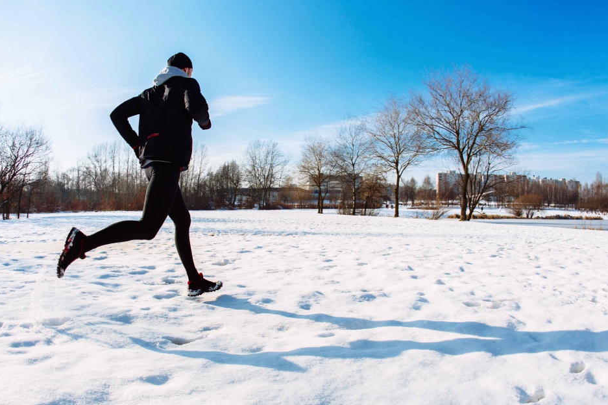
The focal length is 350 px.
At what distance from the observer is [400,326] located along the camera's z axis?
2.32m

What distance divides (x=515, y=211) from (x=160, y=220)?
3976 cm

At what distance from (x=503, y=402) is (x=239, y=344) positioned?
136cm

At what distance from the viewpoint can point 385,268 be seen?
4.12 meters

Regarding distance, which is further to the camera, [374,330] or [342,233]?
[342,233]

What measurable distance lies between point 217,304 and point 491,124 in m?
19.9

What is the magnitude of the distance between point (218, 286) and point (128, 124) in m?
1.56

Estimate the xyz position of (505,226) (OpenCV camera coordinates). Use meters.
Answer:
(7.29, 0.87, 12.15)

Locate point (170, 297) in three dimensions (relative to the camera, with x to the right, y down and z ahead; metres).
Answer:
(-1.07, 0.77, 2.99)

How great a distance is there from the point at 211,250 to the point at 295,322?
11.7 ft

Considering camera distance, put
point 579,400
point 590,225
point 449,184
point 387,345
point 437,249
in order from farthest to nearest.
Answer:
point 449,184, point 590,225, point 437,249, point 387,345, point 579,400

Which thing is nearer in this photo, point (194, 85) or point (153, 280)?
point (194, 85)

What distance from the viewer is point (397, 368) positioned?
1749mm

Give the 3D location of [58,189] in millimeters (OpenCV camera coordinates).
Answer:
(-39271, -2124, 60189)

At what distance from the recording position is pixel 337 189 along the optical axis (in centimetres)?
3198

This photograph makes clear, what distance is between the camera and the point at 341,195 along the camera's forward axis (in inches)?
1246

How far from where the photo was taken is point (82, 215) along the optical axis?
67.6 ft

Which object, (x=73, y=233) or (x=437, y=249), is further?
(x=437, y=249)

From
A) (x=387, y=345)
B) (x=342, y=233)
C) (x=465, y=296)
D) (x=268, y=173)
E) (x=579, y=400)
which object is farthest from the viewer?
(x=268, y=173)

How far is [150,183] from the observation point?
8.99 ft

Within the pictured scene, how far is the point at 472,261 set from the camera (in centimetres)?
469

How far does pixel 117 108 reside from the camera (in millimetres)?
3019

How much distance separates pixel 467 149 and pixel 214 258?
59.7ft
